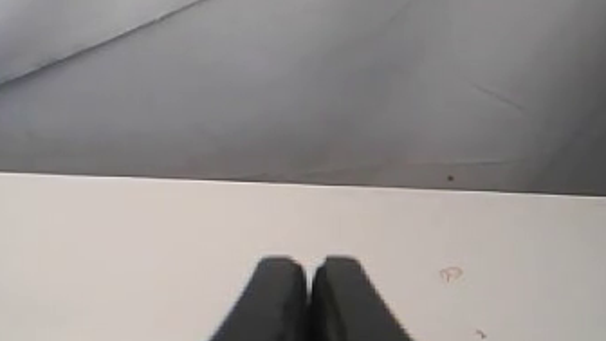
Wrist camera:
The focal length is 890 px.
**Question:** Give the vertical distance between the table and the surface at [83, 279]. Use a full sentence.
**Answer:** The surface at [83, 279] is 0 mm above the table.

